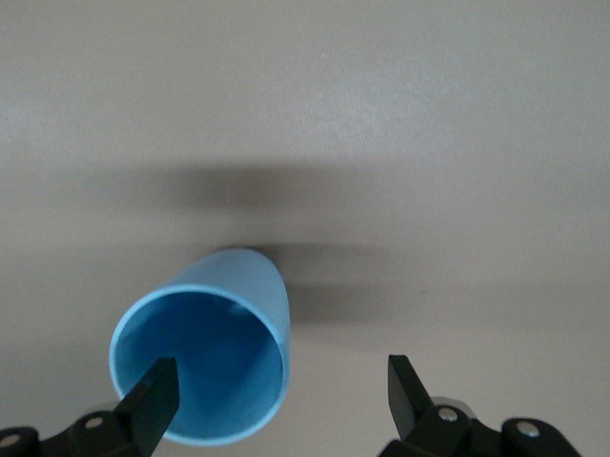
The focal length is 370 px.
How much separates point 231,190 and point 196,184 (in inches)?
0.92

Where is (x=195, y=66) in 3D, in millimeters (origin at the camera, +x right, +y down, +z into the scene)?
(-70, -103, 230)

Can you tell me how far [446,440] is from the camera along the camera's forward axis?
94mm

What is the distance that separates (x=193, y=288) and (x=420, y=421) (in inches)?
3.95

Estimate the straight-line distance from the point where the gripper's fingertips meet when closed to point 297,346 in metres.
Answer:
0.112

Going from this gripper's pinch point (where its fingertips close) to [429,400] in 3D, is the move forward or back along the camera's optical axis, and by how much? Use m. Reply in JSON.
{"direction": "back", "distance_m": 0.048}

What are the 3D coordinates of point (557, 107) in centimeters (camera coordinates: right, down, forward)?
(15.7, -7.8, 23.0)

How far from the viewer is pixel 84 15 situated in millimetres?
225

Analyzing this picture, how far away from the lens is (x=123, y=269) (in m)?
0.263

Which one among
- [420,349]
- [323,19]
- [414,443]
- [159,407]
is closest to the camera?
[414,443]

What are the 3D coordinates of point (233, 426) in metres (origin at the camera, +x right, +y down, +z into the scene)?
(-0.035, 0.091, 0.170)

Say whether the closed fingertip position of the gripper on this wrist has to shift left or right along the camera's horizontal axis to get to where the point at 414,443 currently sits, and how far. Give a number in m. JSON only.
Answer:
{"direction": "right", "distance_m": 0.037}

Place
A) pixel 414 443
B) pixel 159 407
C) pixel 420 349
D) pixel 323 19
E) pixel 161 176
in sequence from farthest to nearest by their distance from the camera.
pixel 420 349
pixel 161 176
pixel 323 19
pixel 159 407
pixel 414 443

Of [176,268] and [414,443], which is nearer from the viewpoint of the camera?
[414,443]

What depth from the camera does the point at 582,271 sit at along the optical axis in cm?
25.4

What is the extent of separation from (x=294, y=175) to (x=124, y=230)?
125 millimetres

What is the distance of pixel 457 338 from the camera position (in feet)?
0.879

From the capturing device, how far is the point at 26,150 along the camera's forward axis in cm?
24.5

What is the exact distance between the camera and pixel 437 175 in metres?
0.242

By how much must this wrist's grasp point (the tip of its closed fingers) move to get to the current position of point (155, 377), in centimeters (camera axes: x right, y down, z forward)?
(-4.3, -0.7, -3.3)

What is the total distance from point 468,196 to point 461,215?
13 millimetres

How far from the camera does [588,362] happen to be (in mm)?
269

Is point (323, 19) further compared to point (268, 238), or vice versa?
point (268, 238)

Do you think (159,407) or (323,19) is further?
(323,19)

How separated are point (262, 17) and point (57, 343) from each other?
275 mm

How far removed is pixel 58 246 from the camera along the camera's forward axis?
26.0cm

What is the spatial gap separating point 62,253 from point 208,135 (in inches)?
5.39
